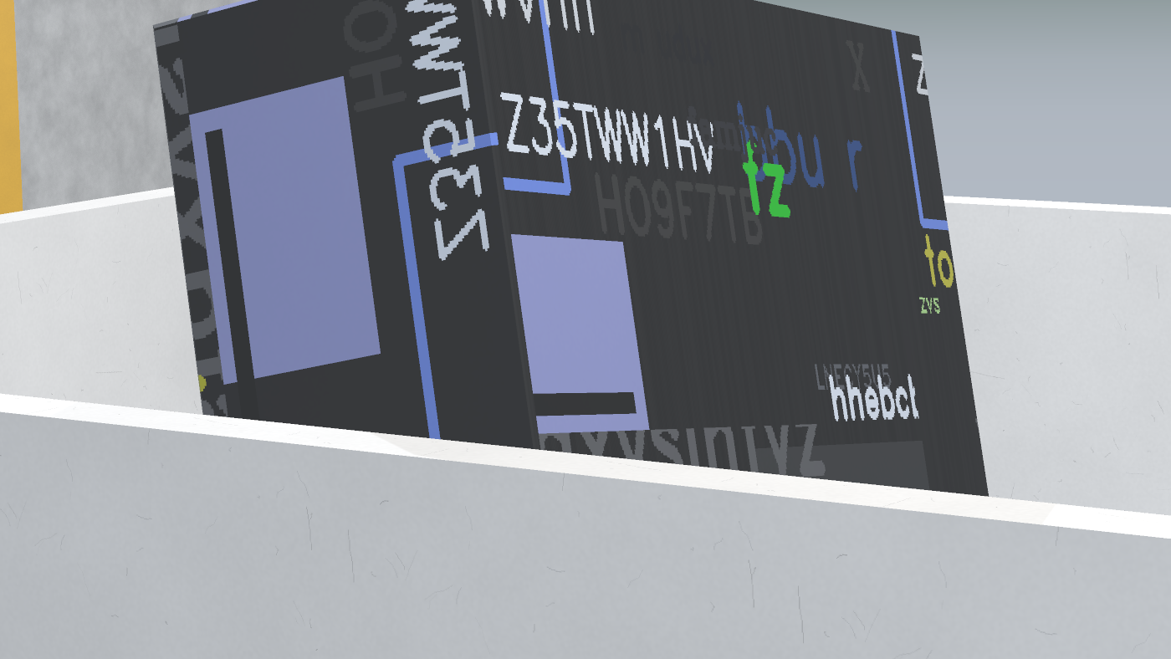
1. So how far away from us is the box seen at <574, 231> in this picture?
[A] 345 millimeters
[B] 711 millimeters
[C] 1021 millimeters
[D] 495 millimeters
D
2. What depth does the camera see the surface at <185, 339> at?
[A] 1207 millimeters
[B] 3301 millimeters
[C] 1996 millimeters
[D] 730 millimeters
D
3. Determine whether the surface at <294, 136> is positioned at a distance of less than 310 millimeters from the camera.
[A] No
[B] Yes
A
